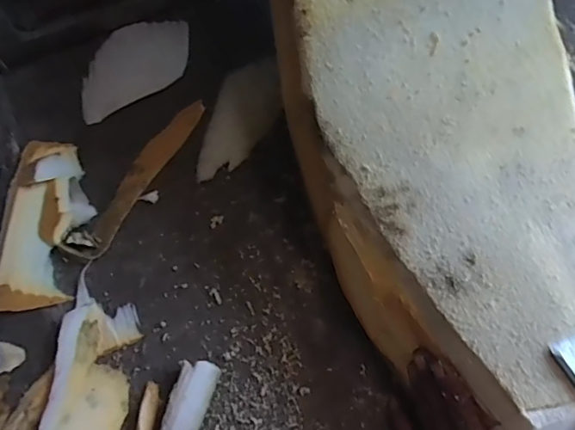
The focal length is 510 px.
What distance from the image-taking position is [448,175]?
1.493ft

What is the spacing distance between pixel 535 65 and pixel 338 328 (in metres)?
0.314

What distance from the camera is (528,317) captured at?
41.3cm

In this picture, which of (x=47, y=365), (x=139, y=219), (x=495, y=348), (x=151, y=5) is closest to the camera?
(x=495, y=348)

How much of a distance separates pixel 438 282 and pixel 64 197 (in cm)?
41.5

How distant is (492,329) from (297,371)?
196 mm

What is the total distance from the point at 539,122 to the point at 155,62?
0.453 meters

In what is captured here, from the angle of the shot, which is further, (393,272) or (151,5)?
(151,5)

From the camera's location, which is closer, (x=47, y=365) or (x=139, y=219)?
(x=47, y=365)

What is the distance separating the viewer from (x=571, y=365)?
39.9 centimetres

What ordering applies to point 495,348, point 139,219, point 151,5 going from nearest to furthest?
point 495,348 < point 139,219 < point 151,5

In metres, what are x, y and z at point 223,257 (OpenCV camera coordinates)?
(-0.070, 0.046, 0.560)

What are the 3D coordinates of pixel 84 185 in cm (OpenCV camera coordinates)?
(-23.8, -3.5, 60.3)

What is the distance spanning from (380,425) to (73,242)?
1.233ft

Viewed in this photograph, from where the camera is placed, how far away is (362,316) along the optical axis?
1.638 ft

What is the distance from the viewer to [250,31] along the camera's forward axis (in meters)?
0.704

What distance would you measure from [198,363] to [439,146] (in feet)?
1.017

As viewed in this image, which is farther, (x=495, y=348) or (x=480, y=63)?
(x=480, y=63)

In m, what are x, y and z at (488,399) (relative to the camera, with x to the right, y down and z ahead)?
(0.161, 0.148, 0.411)

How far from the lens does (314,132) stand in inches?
18.77

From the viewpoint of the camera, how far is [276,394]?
0.508 m

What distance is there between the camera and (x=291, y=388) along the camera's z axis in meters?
0.508

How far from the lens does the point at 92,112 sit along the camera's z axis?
63.9cm
